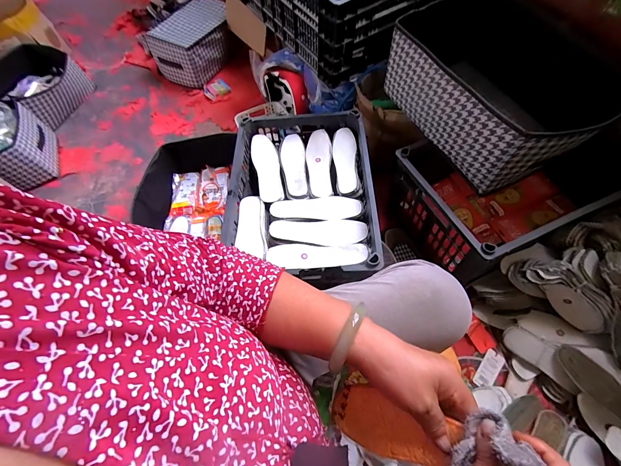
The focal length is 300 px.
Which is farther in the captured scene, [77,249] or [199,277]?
[199,277]

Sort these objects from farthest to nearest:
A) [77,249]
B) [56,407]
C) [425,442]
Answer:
[425,442]
[77,249]
[56,407]

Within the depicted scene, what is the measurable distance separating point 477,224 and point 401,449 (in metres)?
0.721

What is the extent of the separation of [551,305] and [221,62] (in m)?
1.683

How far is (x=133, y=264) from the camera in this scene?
214mm

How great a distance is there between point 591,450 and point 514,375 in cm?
18.0

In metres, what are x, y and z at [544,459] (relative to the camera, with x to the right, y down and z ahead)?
(0.177, 0.171, 0.228)

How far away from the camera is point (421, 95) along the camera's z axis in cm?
70.0

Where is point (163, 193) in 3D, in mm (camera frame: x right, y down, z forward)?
(-508, -137, 1040)

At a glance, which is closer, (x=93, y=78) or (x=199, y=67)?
(x=199, y=67)

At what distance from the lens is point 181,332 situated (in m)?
0.212

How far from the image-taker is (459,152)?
0.674 metres

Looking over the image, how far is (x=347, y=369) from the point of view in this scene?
340 mm

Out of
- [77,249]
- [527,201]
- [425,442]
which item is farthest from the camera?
[527,201]

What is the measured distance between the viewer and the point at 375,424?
0.308m

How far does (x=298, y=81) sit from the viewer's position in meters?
1.091

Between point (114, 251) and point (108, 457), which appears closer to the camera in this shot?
point (108, 457)

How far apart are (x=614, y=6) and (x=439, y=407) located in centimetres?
90.5

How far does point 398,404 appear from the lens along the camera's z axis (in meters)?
0.261

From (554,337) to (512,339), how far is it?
8.9 centimetres

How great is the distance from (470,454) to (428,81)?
67.8 centimetres

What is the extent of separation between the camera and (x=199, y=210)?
99.8cm

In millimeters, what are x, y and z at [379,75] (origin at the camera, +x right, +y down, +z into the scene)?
(214, -488, 936)
